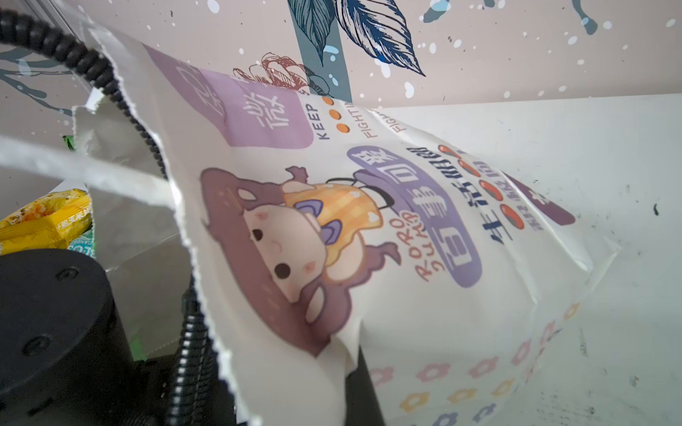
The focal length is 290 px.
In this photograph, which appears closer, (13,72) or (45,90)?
(13,72)

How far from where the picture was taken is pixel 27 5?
22.96 inches

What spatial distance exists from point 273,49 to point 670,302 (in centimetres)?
62.7

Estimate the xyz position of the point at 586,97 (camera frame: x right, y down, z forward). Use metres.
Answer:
(0.393, -0.173, 0.451)

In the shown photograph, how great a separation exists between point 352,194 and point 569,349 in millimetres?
244

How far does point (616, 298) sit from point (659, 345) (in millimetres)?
38

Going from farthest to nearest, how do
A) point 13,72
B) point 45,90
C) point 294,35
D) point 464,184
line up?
point 45,90, point 13,72, point 294,35, point 464,184

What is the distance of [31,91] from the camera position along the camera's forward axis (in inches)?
24.29

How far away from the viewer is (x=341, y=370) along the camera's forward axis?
0.077 meters

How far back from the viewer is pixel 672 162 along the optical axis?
332 mm

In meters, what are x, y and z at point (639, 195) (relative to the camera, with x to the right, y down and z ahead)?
(0.326, -0.019, 0.315)

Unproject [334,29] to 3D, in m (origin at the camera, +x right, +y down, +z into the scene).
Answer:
(-0.010, -0.303, 0.493)

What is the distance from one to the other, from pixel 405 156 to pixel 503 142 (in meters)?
0.327

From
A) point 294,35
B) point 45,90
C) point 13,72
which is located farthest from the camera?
point 45,90

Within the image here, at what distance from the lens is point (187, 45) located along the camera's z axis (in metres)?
0.595

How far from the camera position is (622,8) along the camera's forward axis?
0.368 m

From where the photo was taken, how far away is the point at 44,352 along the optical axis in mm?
90

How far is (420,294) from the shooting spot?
10.1 centimetres

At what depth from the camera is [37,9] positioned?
0.590 metres

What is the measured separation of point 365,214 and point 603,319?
0.266 metres

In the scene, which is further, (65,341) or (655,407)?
(655,407)

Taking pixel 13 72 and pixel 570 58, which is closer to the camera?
pixel 570 58

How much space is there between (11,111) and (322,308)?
87.1cm
